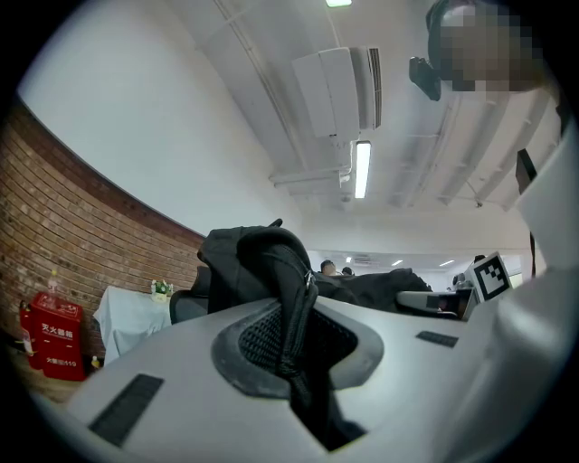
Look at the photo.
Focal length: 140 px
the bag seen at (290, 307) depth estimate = 9.2 cm
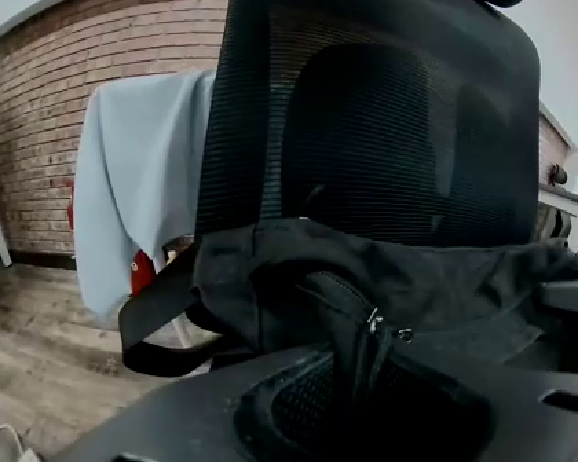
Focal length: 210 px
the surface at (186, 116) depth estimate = 27.7 cm
